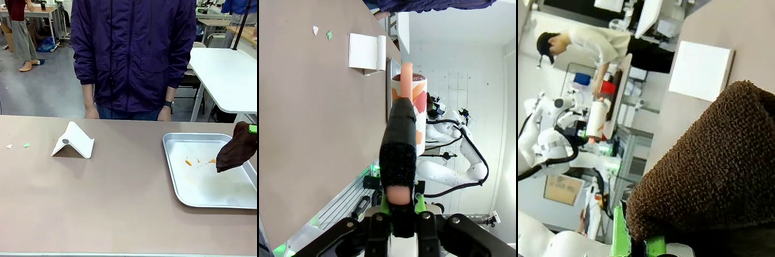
Q1. How far away does the cloth at x=758, y=173 sit from the point where this was shot (cm)? Leave out the unit.
A1. 10.7

Q2. Distance of the spot at x=571, y=137 from the lens (cm)? Leave out the unit.
A2. 122.6

Q3. I'd like the distance from the camera to the spot at x=712, y=210. Give it in cm. Leave out the unit.
A3. 11.3

